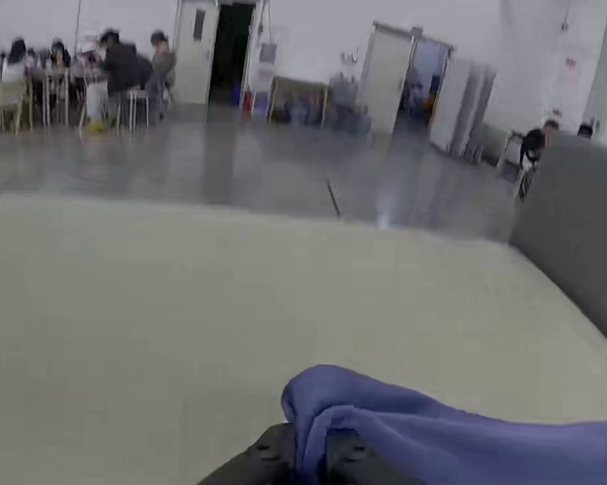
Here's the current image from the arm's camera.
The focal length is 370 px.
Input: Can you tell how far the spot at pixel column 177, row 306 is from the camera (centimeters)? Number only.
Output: 70
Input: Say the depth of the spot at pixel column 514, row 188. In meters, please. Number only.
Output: 5.43
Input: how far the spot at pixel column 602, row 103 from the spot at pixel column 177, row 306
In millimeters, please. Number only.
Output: 8985
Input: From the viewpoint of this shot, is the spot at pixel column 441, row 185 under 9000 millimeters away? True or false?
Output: True.
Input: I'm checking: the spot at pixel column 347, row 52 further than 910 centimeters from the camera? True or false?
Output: False.
